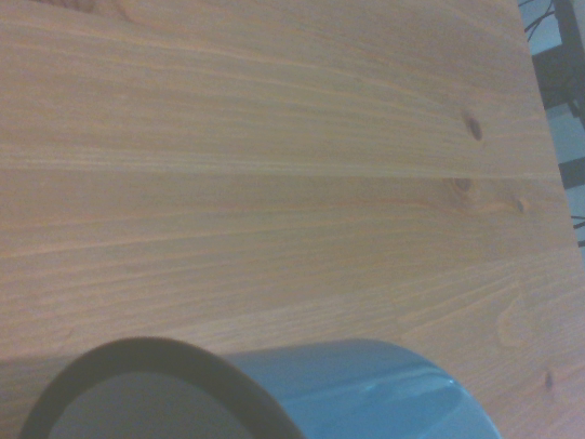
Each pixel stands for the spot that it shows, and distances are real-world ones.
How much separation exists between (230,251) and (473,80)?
0.774 ft

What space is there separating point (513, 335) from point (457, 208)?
0.076 m

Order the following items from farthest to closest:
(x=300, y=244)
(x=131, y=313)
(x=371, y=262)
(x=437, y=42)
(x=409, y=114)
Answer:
(x=437, y=42) > (x=409, y=114) > (x=371, y=262) > (x=300, y=244) > (x=131, y=313)

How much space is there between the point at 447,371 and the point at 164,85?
176 millimetres

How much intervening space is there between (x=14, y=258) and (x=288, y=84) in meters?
0.130

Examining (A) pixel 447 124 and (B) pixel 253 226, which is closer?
(B) pixel 253 226

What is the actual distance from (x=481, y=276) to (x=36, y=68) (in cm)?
24.3

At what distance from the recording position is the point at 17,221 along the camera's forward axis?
157 millimetres

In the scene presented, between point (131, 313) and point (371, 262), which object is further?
point (371, 262)

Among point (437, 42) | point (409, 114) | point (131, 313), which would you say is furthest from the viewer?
point (437, 42)

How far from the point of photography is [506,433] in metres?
0.317

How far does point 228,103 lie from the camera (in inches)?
8.75

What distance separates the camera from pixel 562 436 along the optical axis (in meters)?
0.365

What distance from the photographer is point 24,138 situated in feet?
0.535

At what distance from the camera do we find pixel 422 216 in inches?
12.01

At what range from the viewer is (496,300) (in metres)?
0.344

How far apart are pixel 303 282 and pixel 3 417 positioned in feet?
0.367

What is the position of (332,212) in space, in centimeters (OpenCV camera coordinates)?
(1.6, -0.3, 25.4)

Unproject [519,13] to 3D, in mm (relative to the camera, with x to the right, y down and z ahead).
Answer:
(162, -147, 474)

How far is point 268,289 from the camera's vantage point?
217 mm

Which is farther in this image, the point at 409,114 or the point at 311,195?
the point at 409,114

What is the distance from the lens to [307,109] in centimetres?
25.6

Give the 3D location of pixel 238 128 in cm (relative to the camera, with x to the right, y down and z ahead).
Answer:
(-1.8, -3.1, 22.3)
